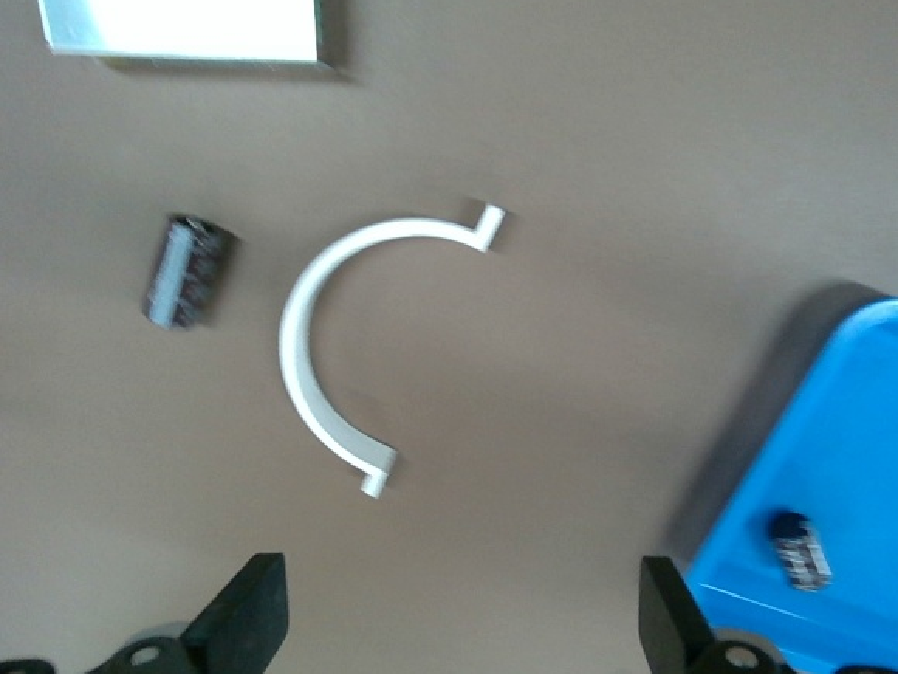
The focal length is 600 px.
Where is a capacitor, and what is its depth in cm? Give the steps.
Pixel: (194, 250)
Edges: (168, 327), (204, 220)
Size in the image = sqrt((204 - 168)^2 + (327 - 220)^2) = 113 px
Physical size: about 6.5 cm
Distance from the camera = focal length * physical size / size in the image = 600 * 6.5 / 113 = 34.5 cm
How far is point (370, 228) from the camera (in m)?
0.331
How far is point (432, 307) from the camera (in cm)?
37.0
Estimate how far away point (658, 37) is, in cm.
32.1
